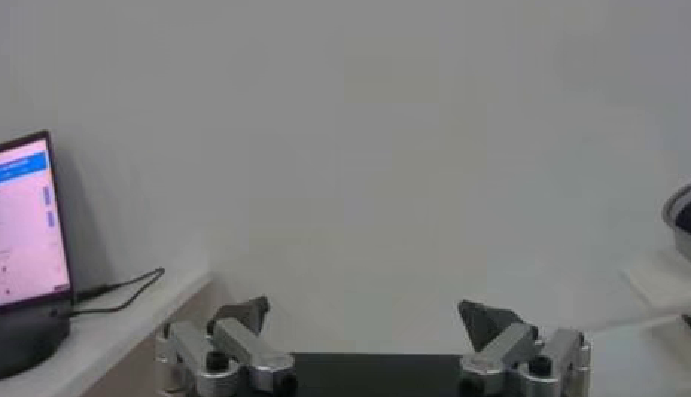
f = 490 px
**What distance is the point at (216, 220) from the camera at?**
Around 27.7 inches.

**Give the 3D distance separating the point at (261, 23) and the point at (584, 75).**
Straight line: 16.2 inches.

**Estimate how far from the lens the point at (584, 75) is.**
23.1 inches, roughly.

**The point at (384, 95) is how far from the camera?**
Roughly 24.8 inches from the viewpoint.

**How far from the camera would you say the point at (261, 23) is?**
25.2 inches, roughly.

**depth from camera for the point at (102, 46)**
Around 26.9 inches.

